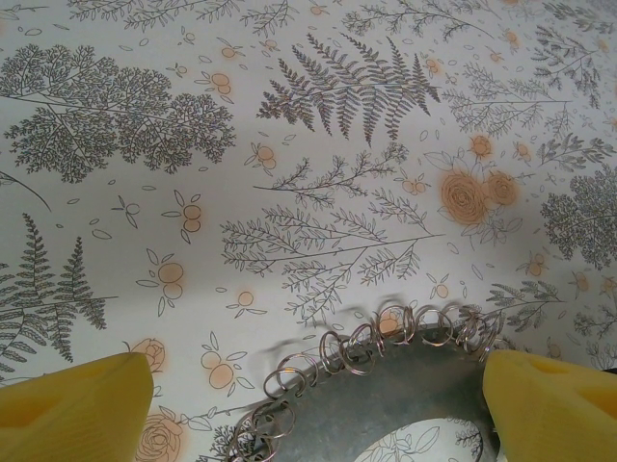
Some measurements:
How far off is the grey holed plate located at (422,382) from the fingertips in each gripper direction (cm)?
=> Right by 7 cm, down by 11 cm, forward by 10 cm
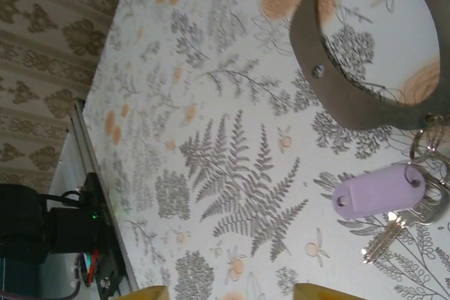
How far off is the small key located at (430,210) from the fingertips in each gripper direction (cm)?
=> Right by 9 cm, up by 0 cm, forward by 5 cm
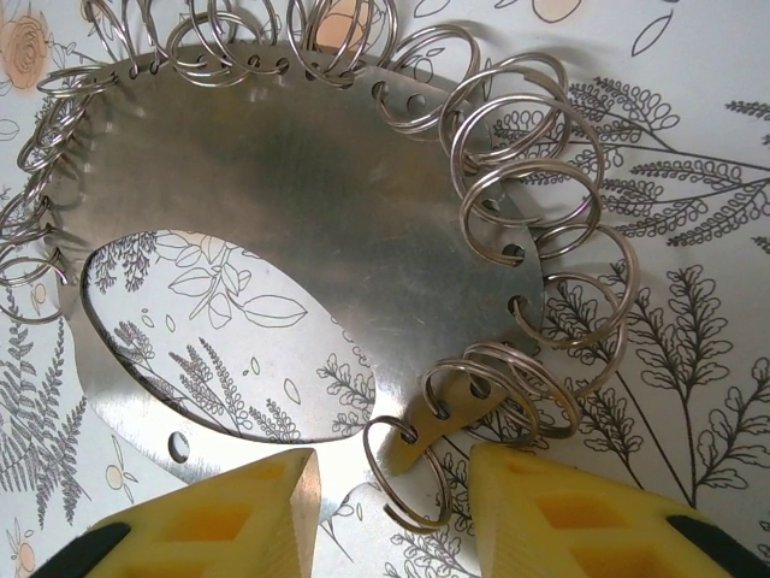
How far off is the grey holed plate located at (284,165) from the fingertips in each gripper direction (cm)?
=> Left by 3 cm, up by 5 cm, forward by 5 cm
